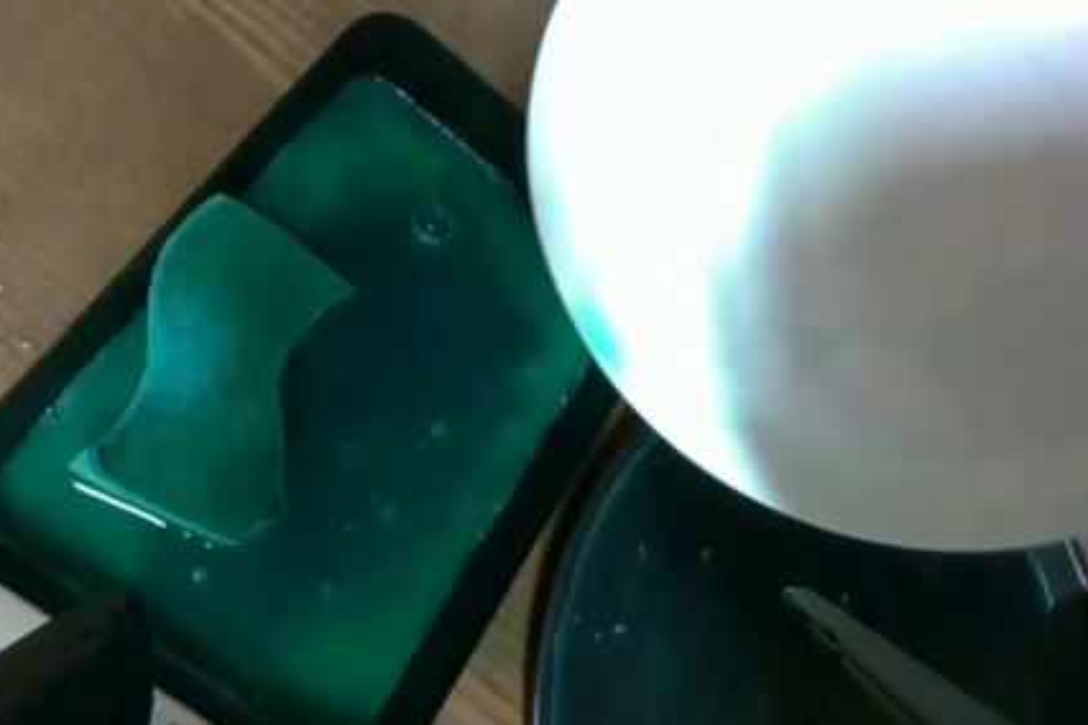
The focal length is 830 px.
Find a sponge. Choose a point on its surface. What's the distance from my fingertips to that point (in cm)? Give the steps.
Where the fingertips would meet: at (448, 631), depth: about 9.5 cm
Sponge: at (182, 460), depth: about 29.2 cm
Ahead = object depth - fingertip depth = 29.2 - 9.5 = 19.7 cm
Right of the fingertips: about -9.6 cm
Down from the fingertips: about 0.9 cm
Distance = sqrt(ahead^2 + right^2 + down^2) = sqrt(19.7^2 + (-9.6)^2 + 0.9^2) = 21.9 cm
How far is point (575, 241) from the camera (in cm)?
23.3
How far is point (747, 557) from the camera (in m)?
0.401
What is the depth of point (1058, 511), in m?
0.194
